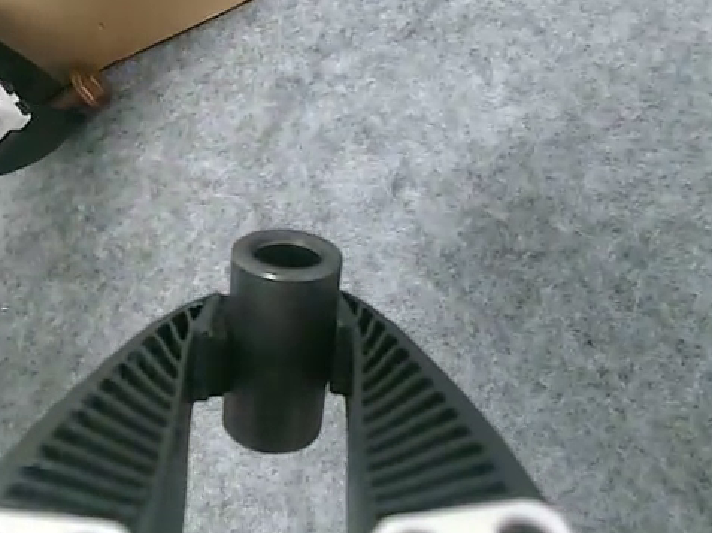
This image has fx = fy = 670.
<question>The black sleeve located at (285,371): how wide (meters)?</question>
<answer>0.019 m</answer>
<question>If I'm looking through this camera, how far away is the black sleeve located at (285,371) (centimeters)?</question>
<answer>11.9 cm</answer>
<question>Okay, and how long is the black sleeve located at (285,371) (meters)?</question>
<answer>0.042 m</answer>
